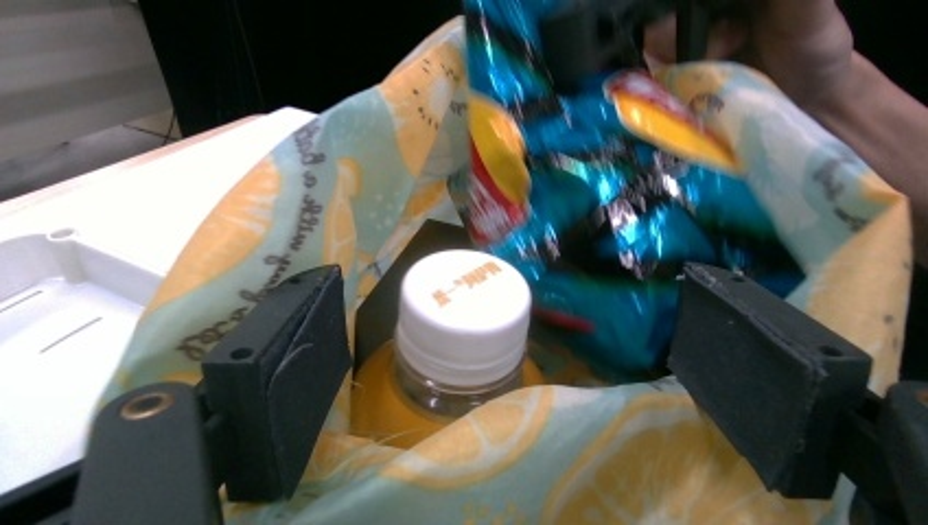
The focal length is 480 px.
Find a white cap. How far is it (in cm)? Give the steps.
Location: (465, 296)
Opposite edges: (398, 310), (529, 325)
Size in the image = √((529 - 398)² + (325 - 310)²) = 132 px
Real size ≈ 2.9 cm
Depth = focal length · real size / size in the image = 480 · 2.9 / 132 = 10.5 cm
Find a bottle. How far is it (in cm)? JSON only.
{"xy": [451, 362], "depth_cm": 10.1}
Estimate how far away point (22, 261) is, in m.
0.311
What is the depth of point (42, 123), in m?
1.372
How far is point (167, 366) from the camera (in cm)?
9.1
